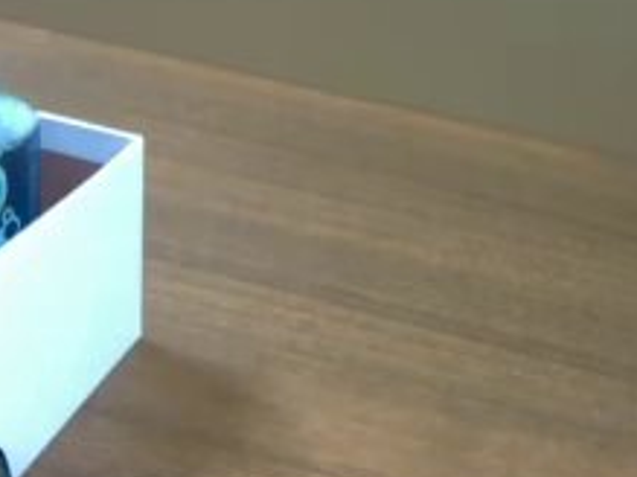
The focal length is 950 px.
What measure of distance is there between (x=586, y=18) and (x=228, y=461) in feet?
1.192

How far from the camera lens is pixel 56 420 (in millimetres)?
362

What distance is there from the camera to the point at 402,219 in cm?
51.7

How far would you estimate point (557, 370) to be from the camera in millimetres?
417

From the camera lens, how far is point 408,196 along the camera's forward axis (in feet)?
1.770

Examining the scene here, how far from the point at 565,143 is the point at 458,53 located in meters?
0.095

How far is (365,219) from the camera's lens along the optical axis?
514 mm

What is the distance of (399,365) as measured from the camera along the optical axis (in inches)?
16.25

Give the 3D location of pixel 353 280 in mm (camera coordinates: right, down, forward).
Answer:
(19, 20, 464)

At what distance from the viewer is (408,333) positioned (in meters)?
0.433

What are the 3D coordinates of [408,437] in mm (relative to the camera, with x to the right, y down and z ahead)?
(37, 77, 376)

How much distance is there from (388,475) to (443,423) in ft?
0.124

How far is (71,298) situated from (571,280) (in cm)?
25.0

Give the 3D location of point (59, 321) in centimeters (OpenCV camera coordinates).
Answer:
(-8.4, 2.7, 34.2)

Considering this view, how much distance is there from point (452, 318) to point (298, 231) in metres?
0.100

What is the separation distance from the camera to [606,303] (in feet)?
1.516

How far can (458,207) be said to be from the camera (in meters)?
0.535
